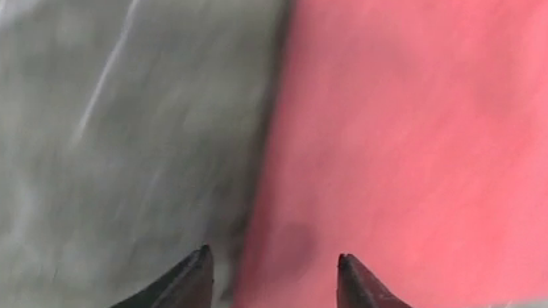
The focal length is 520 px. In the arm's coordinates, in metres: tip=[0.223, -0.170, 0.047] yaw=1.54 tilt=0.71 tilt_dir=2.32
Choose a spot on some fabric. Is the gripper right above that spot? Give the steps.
Fabric: pixel (494, 40)
Going straight down, the gripper lands at: (218, 212)
Gap right in the picture ~ 0.113 m
Gap up in the picture ~ 0.055 m
Picture right, in the arm's axes = (cos(yaw), sin(yaw)) = (cos(1.54), sin(1.54)) = (0.031, 1.000)
Picture up, in the arm's axes = (-sin(yaw), cos(yaw)) = (-1.000, 0.031)
Move = gap right * picture right + gap up * picture up = 0.113 * (0.031, 1.000) + 0.055 * (-1.000, 0.031) = (-0.051, 0.115) m
New position = tip + move = (0.223, -0.170) + (-0.051, 0.115) = (0.172, -0.055) m
Distance to move = sqrt((-0.051)**2 + 0.115**2) = 0.126 m
Lined up (within 0.02 m)? 0.126 >= 0.02, so no
